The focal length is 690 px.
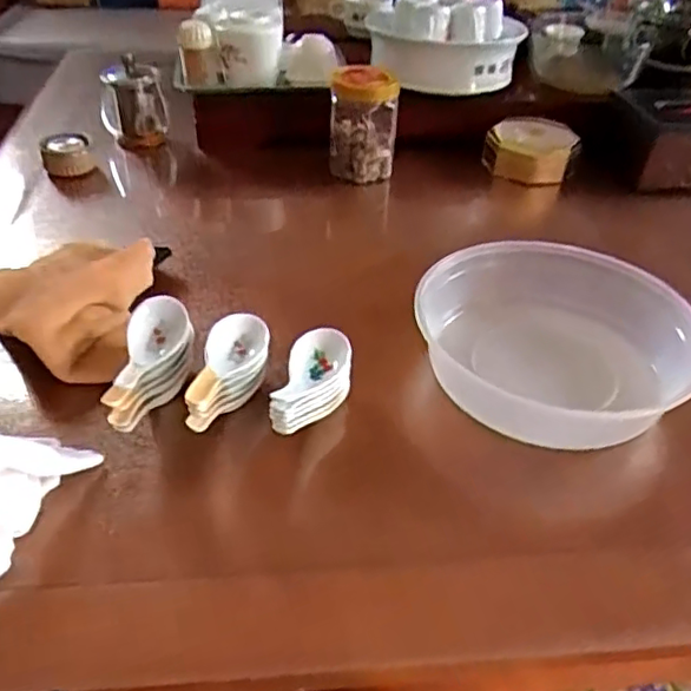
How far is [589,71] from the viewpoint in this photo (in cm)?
103.9

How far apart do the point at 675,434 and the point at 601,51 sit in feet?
1.927

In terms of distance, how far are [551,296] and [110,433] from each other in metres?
0.439

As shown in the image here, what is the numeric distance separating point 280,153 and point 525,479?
25.60 inches

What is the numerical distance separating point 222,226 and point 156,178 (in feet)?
0.416

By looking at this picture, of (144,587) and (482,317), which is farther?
(482,317)

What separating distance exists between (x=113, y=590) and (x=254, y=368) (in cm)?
19.3

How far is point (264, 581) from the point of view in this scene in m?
0.449

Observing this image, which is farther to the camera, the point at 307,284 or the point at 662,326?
the point at 307,284

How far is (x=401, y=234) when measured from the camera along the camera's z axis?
943 mm

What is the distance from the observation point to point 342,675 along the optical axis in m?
0.401

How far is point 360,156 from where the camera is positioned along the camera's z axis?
89.7 centimetres

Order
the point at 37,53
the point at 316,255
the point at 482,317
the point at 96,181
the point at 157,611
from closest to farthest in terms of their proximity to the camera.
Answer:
the point at 157,611, the point at 482,317, the point at 96,181, the point at 316,255, the point at 37,53

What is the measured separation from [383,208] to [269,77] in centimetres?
26.1

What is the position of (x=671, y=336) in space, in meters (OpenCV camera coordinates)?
(0.272, -0.007, 0.575)

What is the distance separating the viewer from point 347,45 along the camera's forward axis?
3.852ft

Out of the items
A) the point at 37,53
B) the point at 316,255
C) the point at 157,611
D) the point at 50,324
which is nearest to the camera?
the point at 157,611

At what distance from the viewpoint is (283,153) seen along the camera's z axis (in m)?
1.019

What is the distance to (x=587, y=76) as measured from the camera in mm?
1036

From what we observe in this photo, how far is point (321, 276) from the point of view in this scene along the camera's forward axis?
40.18 inches

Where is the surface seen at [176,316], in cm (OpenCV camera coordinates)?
(-14.4, -2.5, 58.7)

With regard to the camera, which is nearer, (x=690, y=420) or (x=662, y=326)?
(x=662, y=326)

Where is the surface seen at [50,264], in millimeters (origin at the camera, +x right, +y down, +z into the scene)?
(-292, -80, 682)
